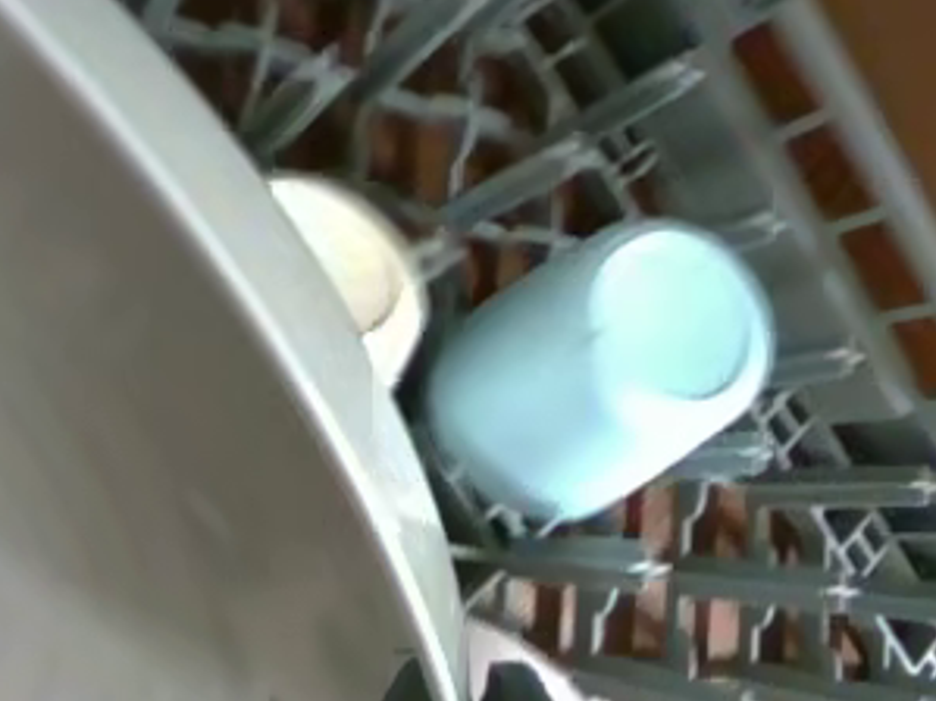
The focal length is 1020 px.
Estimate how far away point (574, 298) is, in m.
0.255
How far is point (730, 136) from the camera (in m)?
0.374
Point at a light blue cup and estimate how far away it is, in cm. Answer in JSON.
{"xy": [608, 361], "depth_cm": 24.5}
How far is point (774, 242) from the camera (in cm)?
38.6
